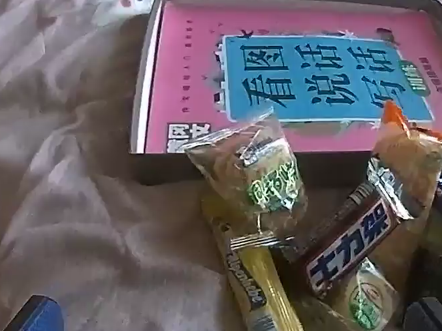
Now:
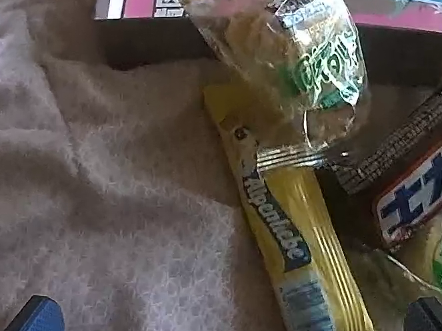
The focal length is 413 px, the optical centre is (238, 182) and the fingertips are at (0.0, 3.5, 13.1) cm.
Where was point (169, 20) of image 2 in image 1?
[176, 155]
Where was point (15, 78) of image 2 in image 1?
[76, 188]
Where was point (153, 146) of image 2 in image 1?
[170, 236]
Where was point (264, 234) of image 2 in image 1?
[238, 289]
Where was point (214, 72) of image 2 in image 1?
[207, 189]
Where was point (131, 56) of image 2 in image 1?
[153, 176]
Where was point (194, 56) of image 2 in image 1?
[194, 178]
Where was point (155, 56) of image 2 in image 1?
[169, 177]
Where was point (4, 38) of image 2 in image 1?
[65, 159]
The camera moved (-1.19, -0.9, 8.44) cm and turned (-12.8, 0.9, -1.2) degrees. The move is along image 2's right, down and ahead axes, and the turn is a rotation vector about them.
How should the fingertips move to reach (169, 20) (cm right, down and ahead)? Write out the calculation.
In image 1: (176, 155)
Lens distortion: too large to triangulate
Estimated depth ≈ 14.0 cm
Right of the camera ≈ -2.5 cm
Down from the camera ≈ -5.9 cm
From the fingertips = (right, down, depth) - fingertips = (-2.5, -5.9, 14.0) - (0.0, 3.5, 13.1) = (-2.5, -9.4, 0.9) cm
Between the fingers? no
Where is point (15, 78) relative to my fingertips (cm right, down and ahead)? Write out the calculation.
In image 1: (76, 188)
Lens distortion: too large to triangulate
Estimated depth ≈ 14.0 cm
Right of the camera ≈ -8.7 cm
Down from the camera ≈ -4.0 cm
From the fingertips = (right, down, depth) - fingertips = (-8.7, -4.0, 14.0) - (0.0, 3.5, 13.1) = (-8.7, -7.5, 0.9) cm
Between the fingers? no
